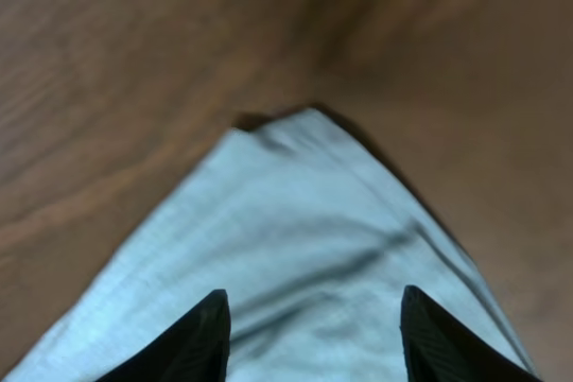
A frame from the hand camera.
Query: you're the gripper. is the cloth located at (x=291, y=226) less than 19 cm from your fingertips?
Result: Yes
